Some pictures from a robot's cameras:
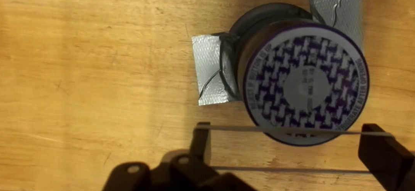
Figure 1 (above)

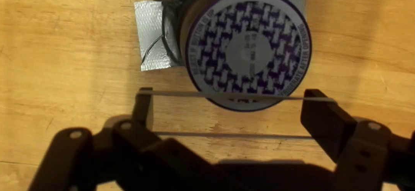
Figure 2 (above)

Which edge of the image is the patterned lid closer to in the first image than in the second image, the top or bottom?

bottom

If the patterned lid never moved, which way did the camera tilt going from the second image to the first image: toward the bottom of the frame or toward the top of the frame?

toward the top of the frame

